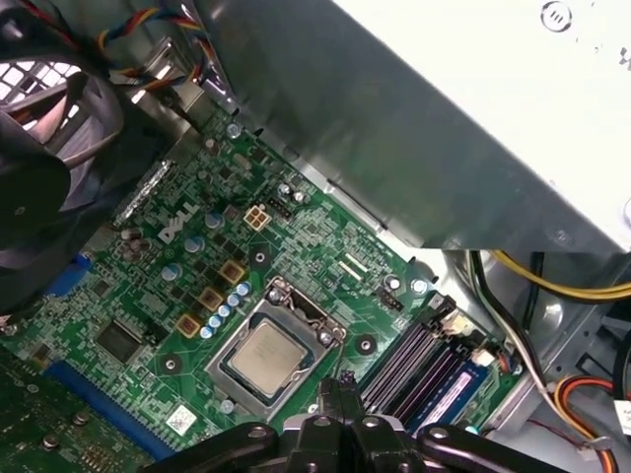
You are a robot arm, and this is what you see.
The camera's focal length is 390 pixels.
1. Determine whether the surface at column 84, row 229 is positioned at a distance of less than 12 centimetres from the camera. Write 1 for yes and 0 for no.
0
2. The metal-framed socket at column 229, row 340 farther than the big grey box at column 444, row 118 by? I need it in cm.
12.7 centimetres
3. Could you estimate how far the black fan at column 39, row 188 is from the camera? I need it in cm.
11.6 centimetres
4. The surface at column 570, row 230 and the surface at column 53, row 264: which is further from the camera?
the surface at column 53, row 264
